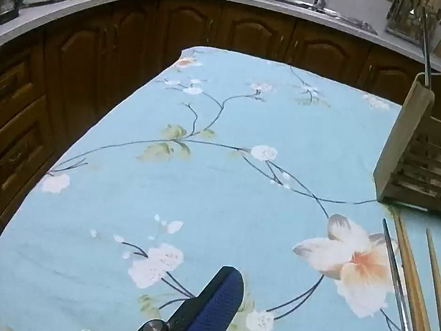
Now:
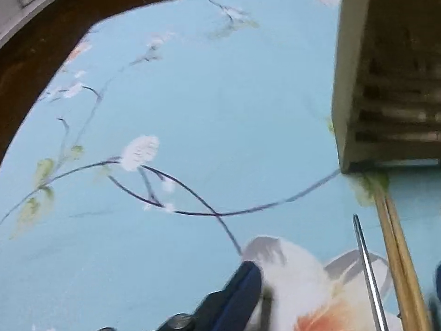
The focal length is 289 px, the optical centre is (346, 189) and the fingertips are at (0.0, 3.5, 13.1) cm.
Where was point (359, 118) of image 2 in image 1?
[398, 171]
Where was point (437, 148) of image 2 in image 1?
[428, 199]
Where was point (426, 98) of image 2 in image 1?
[429, 170]
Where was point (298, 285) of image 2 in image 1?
[355, 239]
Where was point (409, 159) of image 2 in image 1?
[412, 204]
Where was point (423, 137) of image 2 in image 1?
[423, 191]
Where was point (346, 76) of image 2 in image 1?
[395, 150]
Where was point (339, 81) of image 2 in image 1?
[388, 152]
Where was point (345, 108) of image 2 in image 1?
[390, 166]
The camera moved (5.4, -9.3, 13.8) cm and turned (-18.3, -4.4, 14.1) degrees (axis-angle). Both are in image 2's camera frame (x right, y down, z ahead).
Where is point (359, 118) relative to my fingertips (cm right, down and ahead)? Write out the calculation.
Match in image 1: (398, 171)
Lens distortion: small
Without the rotation = (398, 171) rotated by (18.3, 4.4, -14.1) degrees = (408, 56)
Disparity in y = 56 − 118 = -62 px
Pixels from centre = 56 − 189 = -133 px
Depth = (focal length × move down − pixels from centre × move ahead) / disparity = (289 × (-9.3) − (-133) × 13.8) / (-62) = (-2687.7 − (-1835.4)) / (-62) = -852.3 / (-62) = 13.7 cm
Right of the camera = (x − centre x) × depth / focal length = (359 − 346) × 13.7 / 289 = 0.6 cm
Down from the camera = (y − centre y) × depth / focal length = (118 − 189) × 13.7 / 289 = -3.4 cm
From the fingertips = (right, down, depth) − fingertips = (0.6, -3.4, 13.7) − (0.0, 3.5, 13.1) = (0.6, -6.9, 0.6) cm
Between the fingers? no
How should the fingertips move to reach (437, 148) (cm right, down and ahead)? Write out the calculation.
Match in image 1: (428, 199)
Lens distortion: small
Without the rotation = (428, 199) rotated by (18.3, 4.4, -14.1) degrees = (446, 79)
Disparity in y = 79 − 148 = -69 px
Pixels from centre = 79 − 189 = -110 px
Depth = (focal length × move down − pixels from centre × move ahead) / disparity = (289 × (-9.3) − (-110) × 13.8) / (-69) = (-2687.7 − (-1518)) / (-69) = -1169.7 / (-69) = 17.0 cm
Right of the camera ≈ 5.6 cm
Down from the camera ≈ -2.5 cm
From the fingertips = (right, down, depth) − fingertips = (5.6, -2.5, 17.0) − (0.0, 3.5, 13.1) = (5.6, -6.0, 3.9) cm
Between the fingers? no
